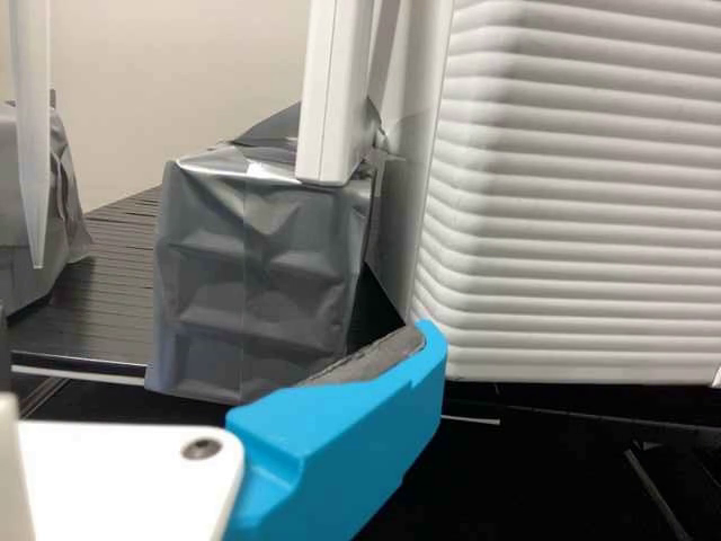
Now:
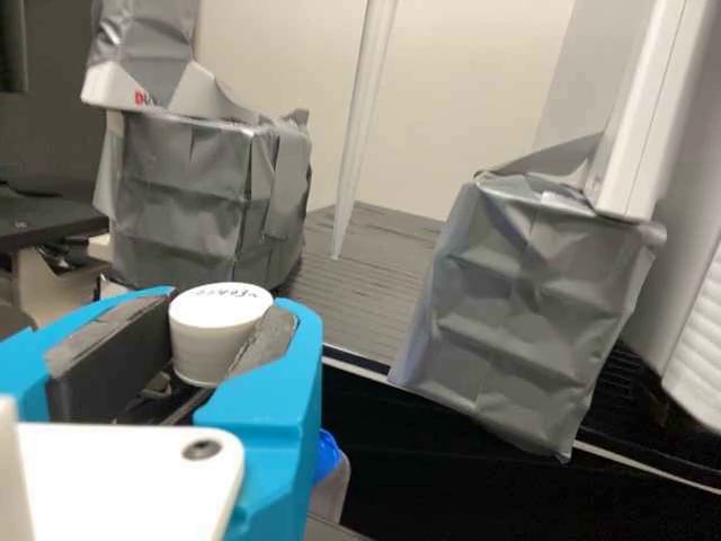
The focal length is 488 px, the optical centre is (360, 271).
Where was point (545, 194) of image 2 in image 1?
[252, 165]
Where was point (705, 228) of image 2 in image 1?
[420, 179]
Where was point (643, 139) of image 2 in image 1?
[324, 96]
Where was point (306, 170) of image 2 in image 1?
[49, 160]
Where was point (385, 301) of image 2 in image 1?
hidden
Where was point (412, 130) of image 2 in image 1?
[229, 97]
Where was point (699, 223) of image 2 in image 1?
[416, 175]
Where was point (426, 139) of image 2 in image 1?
[246, 105]
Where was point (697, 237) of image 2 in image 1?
[416, 188]
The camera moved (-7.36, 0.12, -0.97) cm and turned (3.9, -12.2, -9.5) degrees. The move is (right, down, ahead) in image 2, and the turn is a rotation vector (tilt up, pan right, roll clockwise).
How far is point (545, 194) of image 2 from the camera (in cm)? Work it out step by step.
In image 1: (252, 165)
Lens distortion: small
Without the rotation = (252, 165) rotated by (-3.9, 12.2, 9.5) degrees = (373, 194)
Parallax in x = 373 - 545 = -172 px
Pixels from centre = 373 - 360 = 13 px
Depth = (focal length × move right - pixels from centre × move ahead) / parallax = (488 × (-7.36) - 13 × (-0.97)) / (-172) = (-3591.68 - (-12.61)) / (-172) = -3579.07 / (-172) = 20.8 cm
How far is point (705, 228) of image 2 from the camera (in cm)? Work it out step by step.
In image 1: (420, 179)
Lens distortion: small
Without the rotation = (420, 179) rotated by (-3.9, 12.2, 9.5) degrees = (541, 229)
Parallax in x = 541 - 705 = -164 px
Pixels from centre = 541 - 360 = 181 px
Depth = (focal length × move right - pixels from centre × move ahead) / parallax = (488 × (-7.36) - 181 × (-0.97)) / (-164) = (-3591.68 - (-175.57)) / (-164) = -3416.11 / (-164) = 20.8 cm
